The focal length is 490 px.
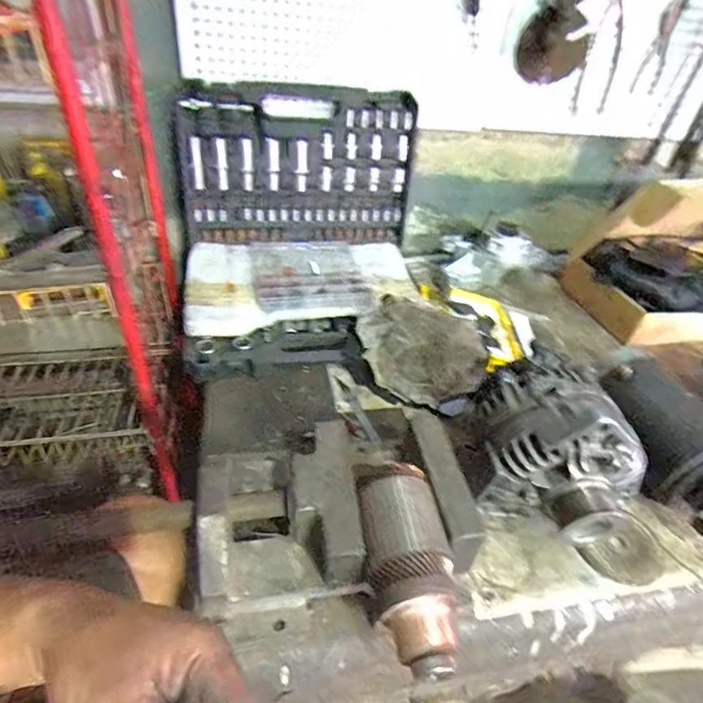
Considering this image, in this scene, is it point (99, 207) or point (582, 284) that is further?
point (582, 284)

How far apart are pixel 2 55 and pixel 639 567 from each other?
32.28 inches

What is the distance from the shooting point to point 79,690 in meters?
0.262

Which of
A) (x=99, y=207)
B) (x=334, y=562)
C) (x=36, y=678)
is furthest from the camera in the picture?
(x=99, y=207)

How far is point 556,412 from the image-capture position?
0.462 metres

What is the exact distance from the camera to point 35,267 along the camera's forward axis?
0.567 metres

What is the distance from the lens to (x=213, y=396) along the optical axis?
63.0 cm

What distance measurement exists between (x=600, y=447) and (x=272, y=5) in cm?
70.6

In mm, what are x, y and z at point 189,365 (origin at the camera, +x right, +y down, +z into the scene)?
(-213, 19, 639)

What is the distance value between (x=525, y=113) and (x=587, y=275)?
30.7cm

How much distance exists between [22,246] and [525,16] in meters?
0.785

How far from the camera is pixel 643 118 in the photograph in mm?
894

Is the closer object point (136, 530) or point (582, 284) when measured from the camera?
point (136, 530)

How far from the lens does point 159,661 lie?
26.7 cm

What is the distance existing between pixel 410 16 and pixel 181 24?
33.3 centimetres

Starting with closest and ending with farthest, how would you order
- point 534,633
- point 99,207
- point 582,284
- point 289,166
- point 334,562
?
1. point 334,562
2. point 534,633
3. point 99,207
4. point 289,166
5. point 582,284

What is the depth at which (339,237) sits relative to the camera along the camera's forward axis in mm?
886

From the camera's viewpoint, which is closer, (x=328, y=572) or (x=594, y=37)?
(x=328, y=572)

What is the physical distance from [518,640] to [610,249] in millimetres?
640

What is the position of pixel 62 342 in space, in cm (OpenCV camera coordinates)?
(-57.1, -1.8, 95.9)

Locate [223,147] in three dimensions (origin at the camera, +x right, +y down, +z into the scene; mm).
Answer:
(-201, -320, 764)

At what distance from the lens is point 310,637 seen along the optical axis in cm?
43.3

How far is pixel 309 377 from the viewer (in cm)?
67.1
